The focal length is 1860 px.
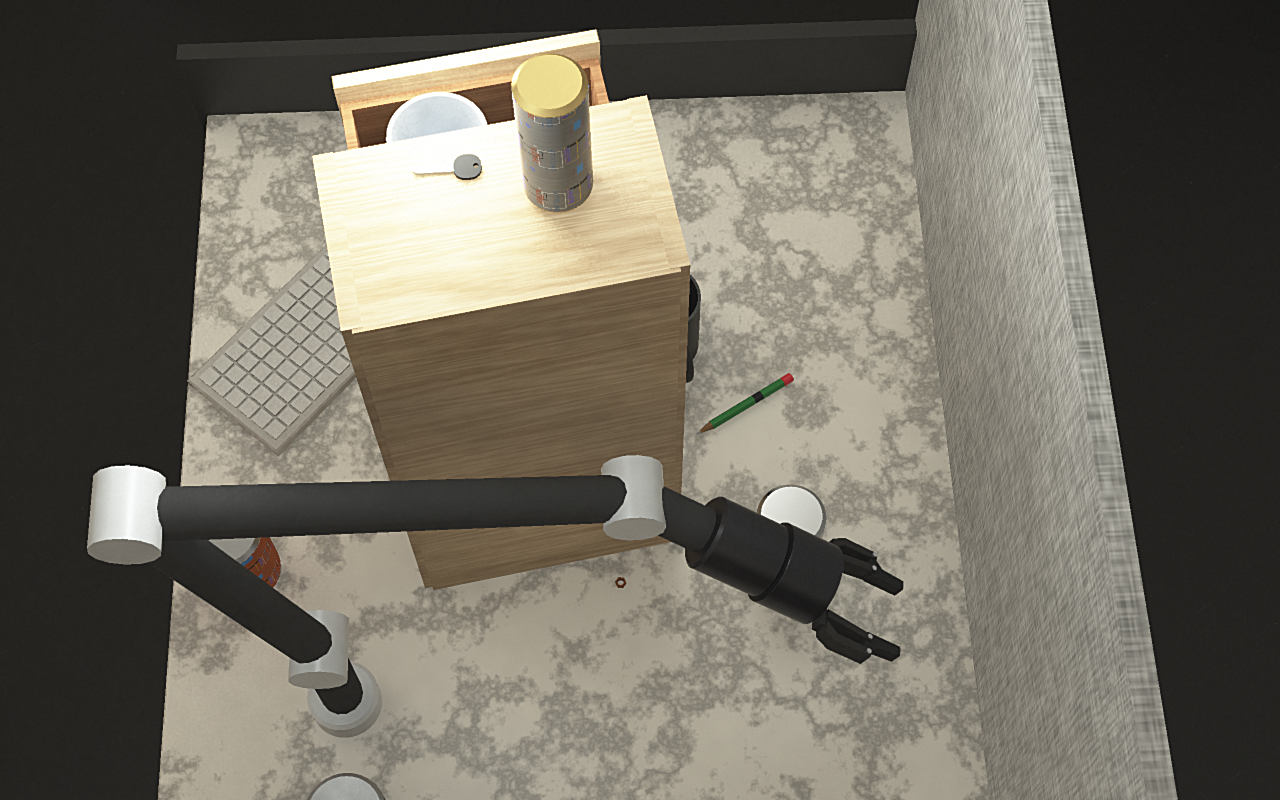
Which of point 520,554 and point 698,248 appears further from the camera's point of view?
point 698,248

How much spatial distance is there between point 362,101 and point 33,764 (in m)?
1.38

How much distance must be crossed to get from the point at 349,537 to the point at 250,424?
0.16 m

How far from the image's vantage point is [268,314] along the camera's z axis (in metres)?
1.97

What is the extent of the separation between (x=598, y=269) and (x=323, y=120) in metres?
0.82

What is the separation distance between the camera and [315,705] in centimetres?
176.6

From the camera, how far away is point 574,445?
1.61 m

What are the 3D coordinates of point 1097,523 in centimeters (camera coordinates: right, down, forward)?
(32.5, 8.8, 132.2)

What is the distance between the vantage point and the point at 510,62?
148.0 centimetres

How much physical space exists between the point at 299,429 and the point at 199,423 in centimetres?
10.8

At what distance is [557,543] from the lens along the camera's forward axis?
180.9 centimetres

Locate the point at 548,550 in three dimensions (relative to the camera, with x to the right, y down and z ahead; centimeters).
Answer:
(-9.0, 14.7, 182.1)

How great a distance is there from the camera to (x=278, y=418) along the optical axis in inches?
75.46

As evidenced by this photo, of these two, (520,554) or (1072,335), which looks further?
(520,554)

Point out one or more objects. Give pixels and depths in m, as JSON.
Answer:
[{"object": "can", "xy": [553, 131], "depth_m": 1.289}]

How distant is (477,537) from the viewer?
68.96 inches

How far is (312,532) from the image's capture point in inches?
55.39

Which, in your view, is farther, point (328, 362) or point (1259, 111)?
point (1259, 111)
